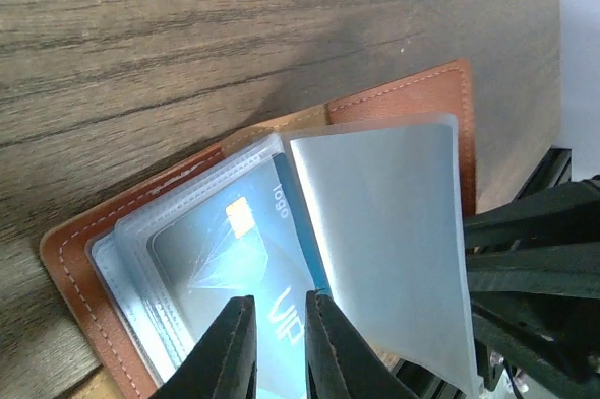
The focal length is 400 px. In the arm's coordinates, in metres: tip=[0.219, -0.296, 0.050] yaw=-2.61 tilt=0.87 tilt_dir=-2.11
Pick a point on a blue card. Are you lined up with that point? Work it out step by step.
Blue card: pixel (216, 267)
Spot straight below the gripper: (208, 290)
Offset right in the image ≈ 0.002 m
Offset up in the image ≈ 0.006 m
Image right, in the arm's axes = (cos(yaw), sin(yaw)) = (cos(-2.61), sin(-2.61)) = (-0.862, -0.507)
Image up, in the arm's axes = (-sin(yaw), cos(yaw)) = (0.507, -0.862)
Move = offset right × image right + offset up × image up = 0.002 × (-0.862, -0.507) + 0.006 × (0.507, -0.862) = (0.001, -0.006) m
New position = tip + move = (0.219, -0.296) + (0.001, -0.006) = (0.220, -0.302) m
Length of the move = √(0.001² + (-0.006)²) = 0.006 m
Lined up (within 0.02 m)? 0.006 < 0.02, so yes
